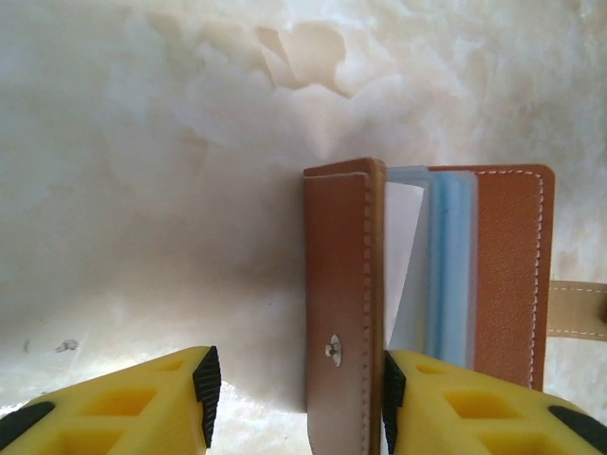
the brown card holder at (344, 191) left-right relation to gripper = right
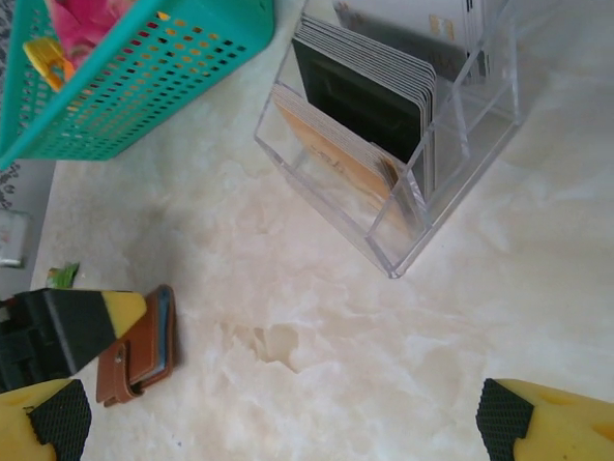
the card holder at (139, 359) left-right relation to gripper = left
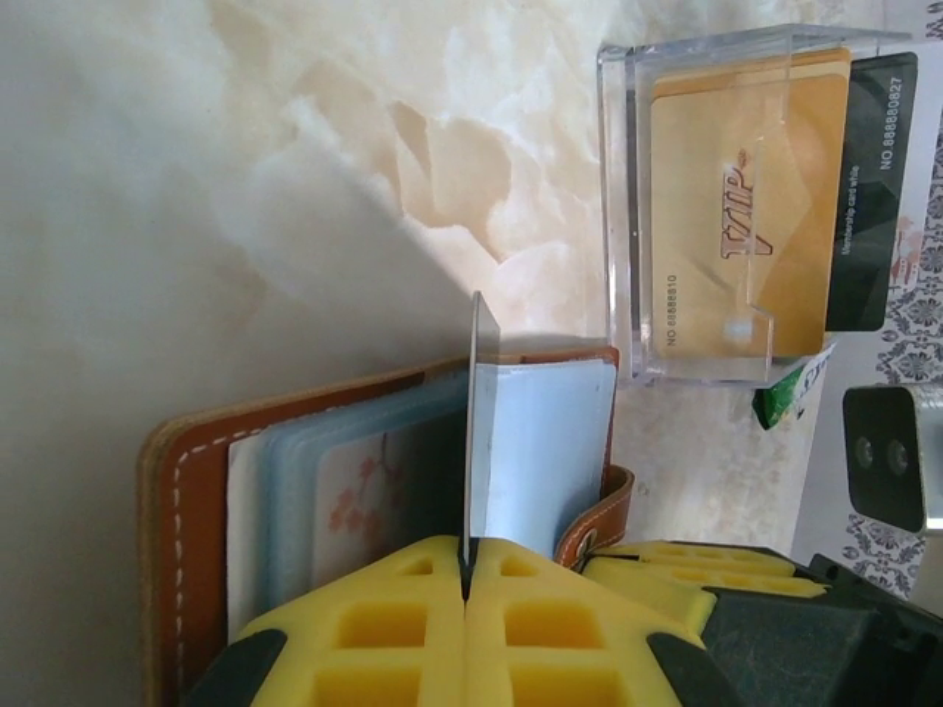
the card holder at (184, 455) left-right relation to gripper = left
